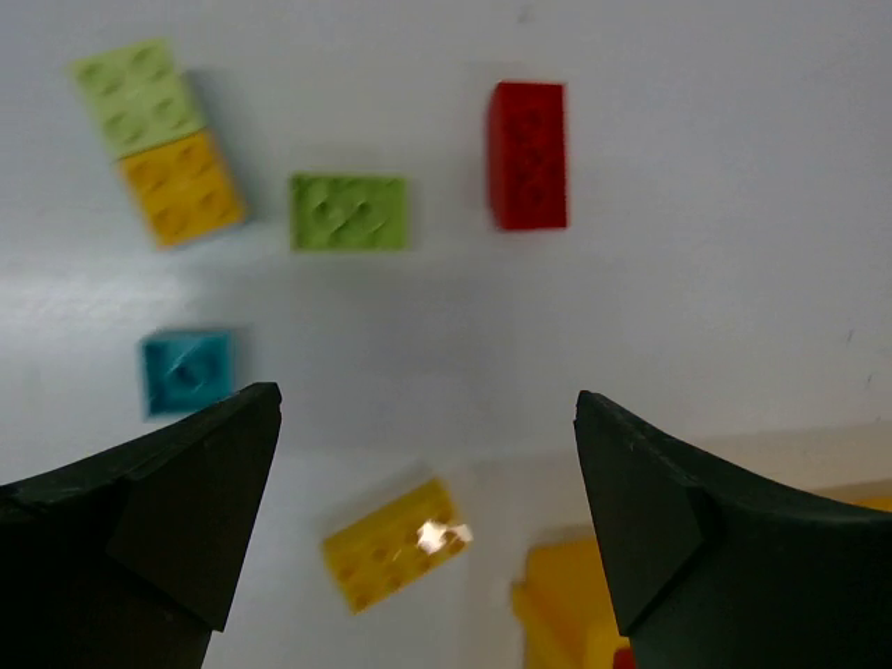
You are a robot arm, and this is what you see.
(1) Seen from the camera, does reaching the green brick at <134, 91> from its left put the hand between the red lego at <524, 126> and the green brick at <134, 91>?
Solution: No.
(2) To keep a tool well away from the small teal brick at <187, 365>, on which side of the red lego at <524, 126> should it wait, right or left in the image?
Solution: Right.
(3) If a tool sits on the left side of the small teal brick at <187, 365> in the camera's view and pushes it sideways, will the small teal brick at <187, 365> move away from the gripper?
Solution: No.
